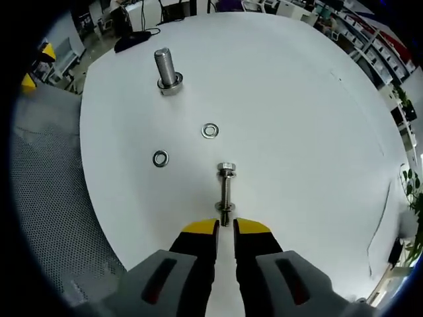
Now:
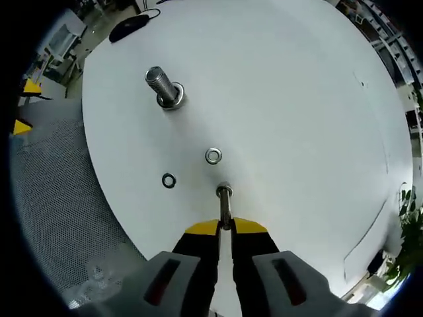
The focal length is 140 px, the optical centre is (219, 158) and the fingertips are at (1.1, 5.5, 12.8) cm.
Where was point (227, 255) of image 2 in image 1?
[226, 255]
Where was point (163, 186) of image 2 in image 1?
[154, 165]
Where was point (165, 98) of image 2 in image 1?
[166, 79]
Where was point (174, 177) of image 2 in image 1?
[167, 154]
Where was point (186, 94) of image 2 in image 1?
[183, 84]
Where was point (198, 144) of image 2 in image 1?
[193, 121]
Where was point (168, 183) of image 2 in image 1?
[159, 161]
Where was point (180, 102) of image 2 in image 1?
[178, 86]
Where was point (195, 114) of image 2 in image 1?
[191, 98]
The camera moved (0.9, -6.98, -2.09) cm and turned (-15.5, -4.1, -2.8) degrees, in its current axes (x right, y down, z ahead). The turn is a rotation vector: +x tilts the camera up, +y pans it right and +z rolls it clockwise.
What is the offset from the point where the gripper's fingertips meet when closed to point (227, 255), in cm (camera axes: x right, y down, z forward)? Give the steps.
In image 1: (226, 255)
Lens distortion: too large to triangulate
Depth ≈ 16.4 cm
Right of the camera ≈ 1.0 cm
Down from the camera ≈ 13.9 cm
Offset = (right, down, depth) - fingertips = (1.0, 13.9, 16.4) - (1.1, 5.5, 12.8) = (-0.1, 8.4, 3.6) cm
Between the fingers? no
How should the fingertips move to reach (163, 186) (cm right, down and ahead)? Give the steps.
In image 1: (154, 165)
Lens distortion: small
Corrected for the turn = (154, 165) rotated by (15.5, 4.1, 2.8) degrees = (165, 124)
Disparity in y = 124 - 186 = -62 px
Pixels from centre = 124 - 158 = -34 px
Depth = (focal length * move down - pixels from centre * move ahead) / disparity = (140 * (-6.98) - (-34) * (-2.09)) / (-62) = (-977.2 - 71.06) / (-62) = -1048.26 / (-62) = 16.9 cm
Right of the camera ≈ -7.3 cm
Down from the camera ≈ 3.7 cm
Offset = (right, down, depth) - fingertips = (-7.3, 3.7, 16.9) - (1.1, 5.5, 12.8) = (-8.4, -1.8, 4.1) cm
Between the fingers? no
